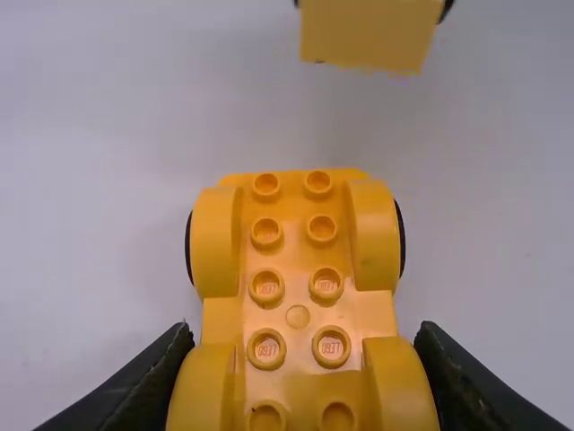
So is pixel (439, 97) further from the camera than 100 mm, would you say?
Yes
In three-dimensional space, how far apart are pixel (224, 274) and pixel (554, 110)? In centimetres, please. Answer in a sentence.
The distance of pixel (224, 274) from pixel (554, 110) is about 16.9 cm.
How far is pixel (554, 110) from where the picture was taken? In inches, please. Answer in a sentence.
In camera coordinates, pixel (554, 110) has a depth of 6.3 in.
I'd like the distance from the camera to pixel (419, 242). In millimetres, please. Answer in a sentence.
Pixel (419, 242) sits 125 mm from the camera.
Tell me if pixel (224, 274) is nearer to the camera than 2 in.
No
